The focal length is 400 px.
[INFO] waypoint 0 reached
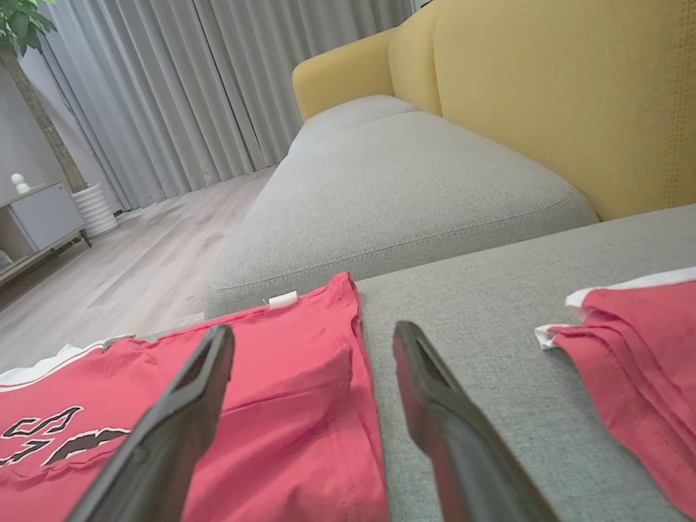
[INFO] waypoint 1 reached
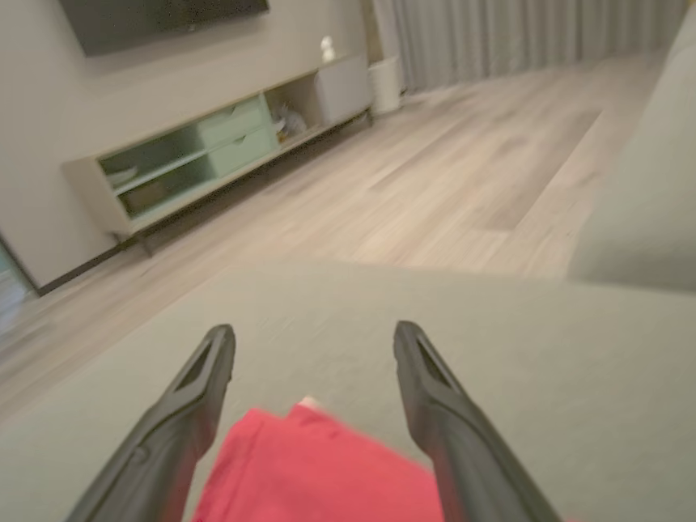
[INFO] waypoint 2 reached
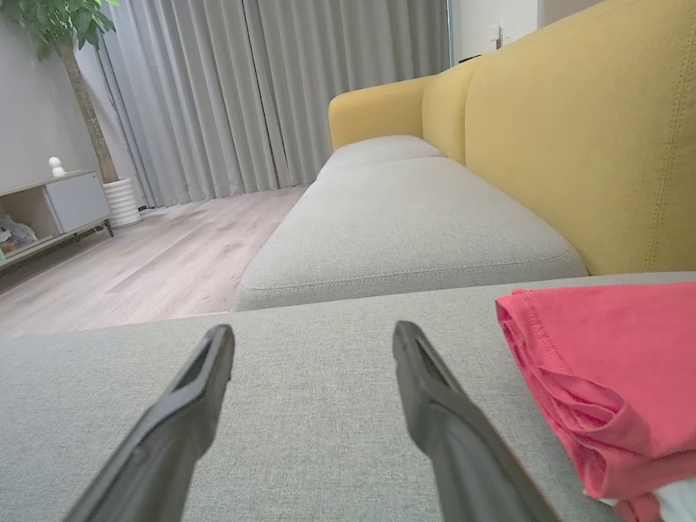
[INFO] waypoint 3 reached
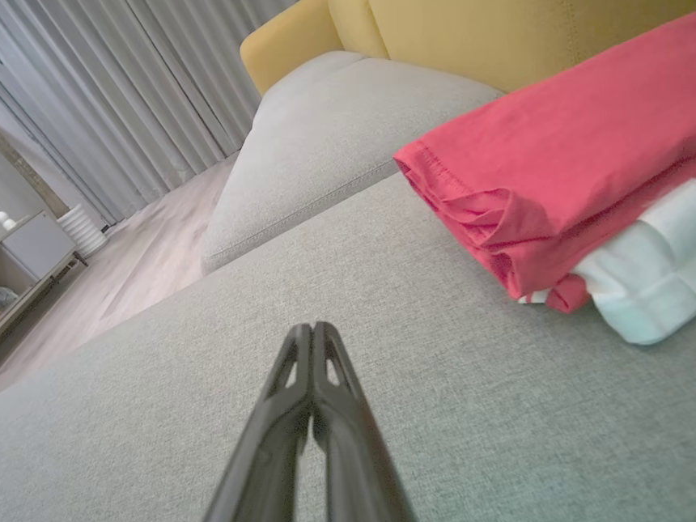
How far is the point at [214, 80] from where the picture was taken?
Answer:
333.5cm
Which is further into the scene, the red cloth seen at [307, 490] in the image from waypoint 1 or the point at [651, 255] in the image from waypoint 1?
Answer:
the point at [651, 255] in the image from waypoint 1
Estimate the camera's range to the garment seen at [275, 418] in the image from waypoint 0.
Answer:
18.8cm
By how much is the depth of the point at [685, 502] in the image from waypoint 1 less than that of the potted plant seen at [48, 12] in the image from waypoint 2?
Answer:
239.9cm
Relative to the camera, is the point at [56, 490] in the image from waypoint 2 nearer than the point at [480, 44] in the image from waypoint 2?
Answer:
yes
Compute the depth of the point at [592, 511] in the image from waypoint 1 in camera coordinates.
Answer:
16.7cm
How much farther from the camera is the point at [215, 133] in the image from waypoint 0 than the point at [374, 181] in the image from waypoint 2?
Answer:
231.6cm
